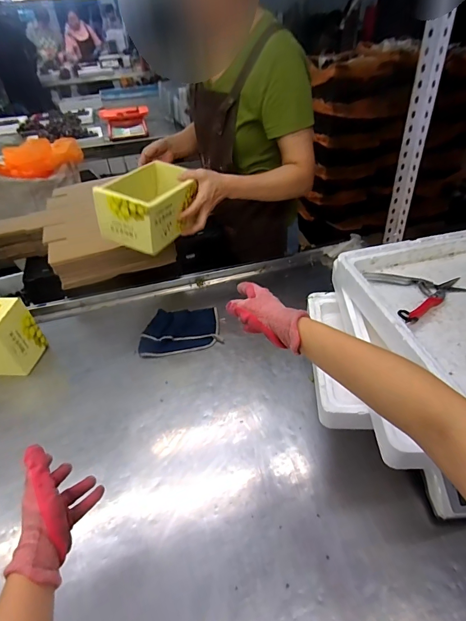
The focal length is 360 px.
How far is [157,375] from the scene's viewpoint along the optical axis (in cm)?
78.0

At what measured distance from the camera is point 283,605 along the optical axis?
434mm

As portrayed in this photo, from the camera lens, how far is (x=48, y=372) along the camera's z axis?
826 millimetres

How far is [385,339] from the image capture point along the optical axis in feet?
1.746

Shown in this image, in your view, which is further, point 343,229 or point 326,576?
point 343,229

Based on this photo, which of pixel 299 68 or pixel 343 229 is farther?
pixel 343 229

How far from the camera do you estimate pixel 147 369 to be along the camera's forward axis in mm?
794

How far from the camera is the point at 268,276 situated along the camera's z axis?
1082mm

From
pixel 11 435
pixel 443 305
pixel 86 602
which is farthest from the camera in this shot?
pixel 11 435

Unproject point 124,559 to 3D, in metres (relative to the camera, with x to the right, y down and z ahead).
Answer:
(-0.164, 0.374, 0.501)

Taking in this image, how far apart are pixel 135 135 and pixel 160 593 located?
8.207ft

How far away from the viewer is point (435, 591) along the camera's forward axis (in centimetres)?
43.1

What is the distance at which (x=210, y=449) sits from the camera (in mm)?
634

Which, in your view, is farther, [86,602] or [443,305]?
[443,305]

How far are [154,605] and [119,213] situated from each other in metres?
0.703

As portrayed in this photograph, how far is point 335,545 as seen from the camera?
486 mm

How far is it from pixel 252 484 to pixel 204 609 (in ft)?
0.608

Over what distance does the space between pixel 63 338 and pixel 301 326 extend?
0.721m

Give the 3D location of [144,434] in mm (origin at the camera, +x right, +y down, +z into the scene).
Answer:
(-169, 239, 667)

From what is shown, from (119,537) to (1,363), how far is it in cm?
46.7

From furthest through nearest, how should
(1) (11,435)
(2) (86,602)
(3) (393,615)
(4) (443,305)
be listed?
(1) (11,435)
(4) (443,305)
(2) (86,602)
(3) (393,615)

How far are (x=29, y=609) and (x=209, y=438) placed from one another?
0.393 m

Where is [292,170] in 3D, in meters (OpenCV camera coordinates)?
(0.144, -0.331, 0.918)
